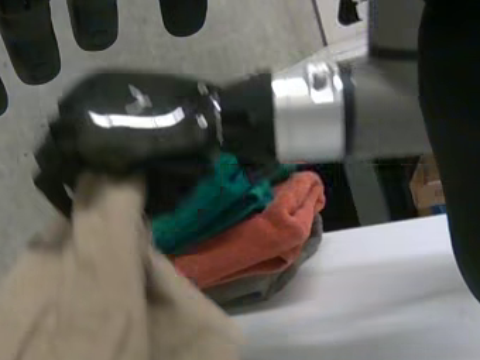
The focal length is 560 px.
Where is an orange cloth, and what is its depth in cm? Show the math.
Pixel: (264, 244)
Opposite edges: (246, 221), (281, 270)
Apparent span = sqrt((281 - 246)^2 + (270 - 221)^2) = 60 px
True span ≈ 6.4 cm
Distance = focal length * true span / apparent span = 560 * 6.4 / 60 = 59.7 cm
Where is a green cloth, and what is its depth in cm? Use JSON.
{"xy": [228, 196], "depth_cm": 57.3}
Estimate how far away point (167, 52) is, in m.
1.391
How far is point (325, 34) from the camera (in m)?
2.453
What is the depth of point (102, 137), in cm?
34.9
